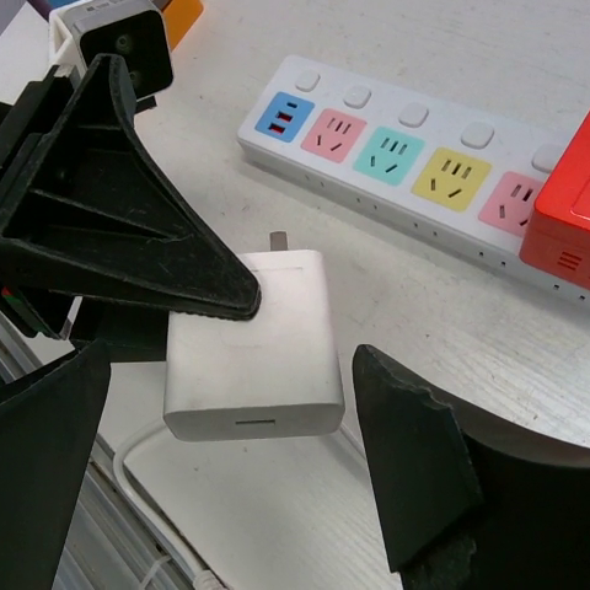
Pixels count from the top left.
If you had to point to where the power strip is, would you point left or right of centre?
1) left
2) right

2)

If you read the image row by row starting at the top edge, which of the power strip or the charger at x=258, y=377 comes up first?
1) the charger
2) the power strip

2)

If the wrist camera were remounted upside down, on which side of the gripper would the power strip show up in its photos, right or left?
1) right
2) left

2)

Suppose a haze effect is added that grows stronger toward the bottom of the picture; which of the power strip or the charger looks hazier?
1) the charger
2) the power strip

1)

